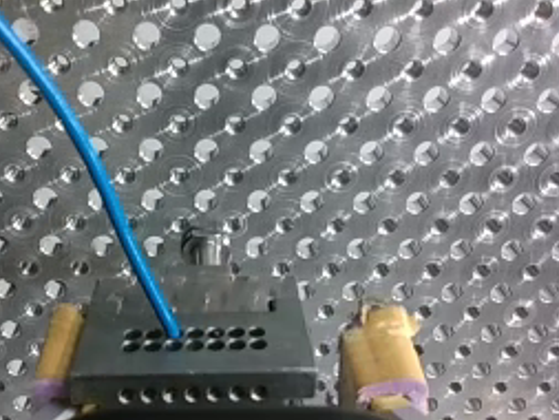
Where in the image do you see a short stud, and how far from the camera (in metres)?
(199,246), 0.250 metres

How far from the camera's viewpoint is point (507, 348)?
0.29 meters

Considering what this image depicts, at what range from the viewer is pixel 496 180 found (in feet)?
0.84

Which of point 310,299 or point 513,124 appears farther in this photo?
point 310,299

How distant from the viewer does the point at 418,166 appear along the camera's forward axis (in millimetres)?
251

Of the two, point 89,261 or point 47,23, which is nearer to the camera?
point 47,23

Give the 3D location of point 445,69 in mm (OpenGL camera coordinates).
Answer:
(56, 48, -236)

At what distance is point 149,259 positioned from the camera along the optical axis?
0.26 meters

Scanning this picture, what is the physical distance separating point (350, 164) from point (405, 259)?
0.05 meters

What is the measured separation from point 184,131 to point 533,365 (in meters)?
0.18

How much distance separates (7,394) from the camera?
0.28 m

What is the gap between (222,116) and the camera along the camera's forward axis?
23.5 cm

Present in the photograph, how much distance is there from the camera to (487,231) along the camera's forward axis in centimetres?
26.6

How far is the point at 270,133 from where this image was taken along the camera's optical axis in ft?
0.79

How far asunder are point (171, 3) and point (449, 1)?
91 mm

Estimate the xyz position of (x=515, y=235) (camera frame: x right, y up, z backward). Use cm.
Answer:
(9.2, -1.0, -26.8)

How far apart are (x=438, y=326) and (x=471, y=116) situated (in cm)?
9.1

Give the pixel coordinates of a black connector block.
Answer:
[195,352]

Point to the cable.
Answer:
[85, 158]

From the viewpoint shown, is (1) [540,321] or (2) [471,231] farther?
(1) [540,321]
